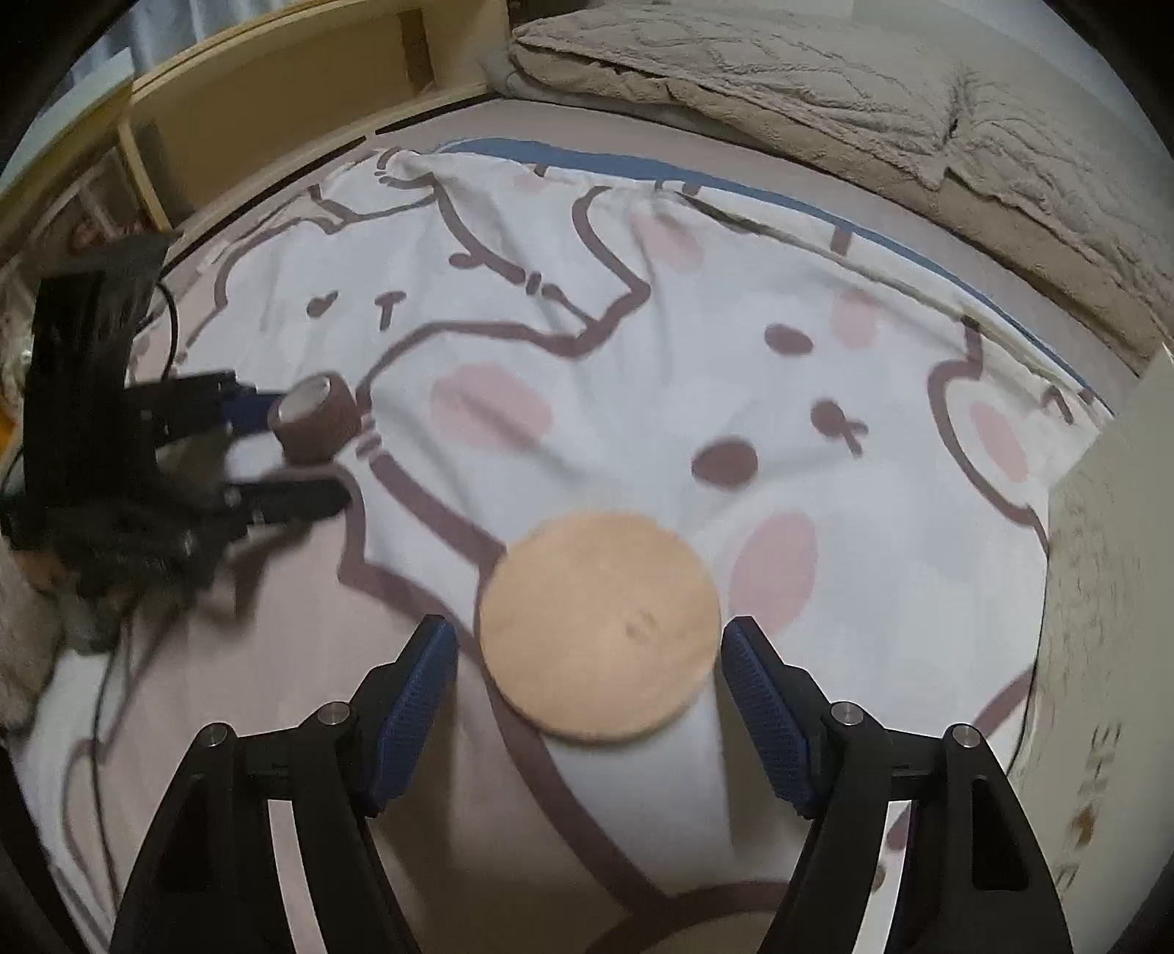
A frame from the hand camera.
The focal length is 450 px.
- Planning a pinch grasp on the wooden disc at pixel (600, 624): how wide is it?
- The true width of the wooden disc at pixel (600, 624) is 6.7 centimetres.
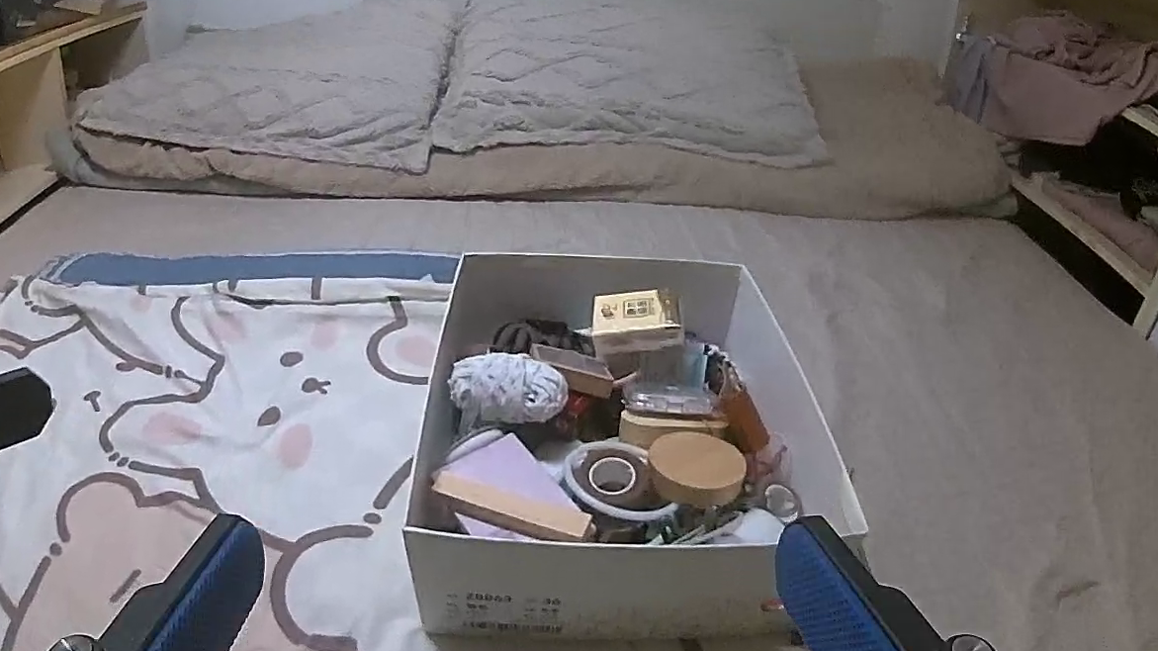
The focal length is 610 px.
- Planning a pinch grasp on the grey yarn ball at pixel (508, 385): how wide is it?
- The true width of the grey yarn ball at pixel (508, 385) is 4.6 centimetres.
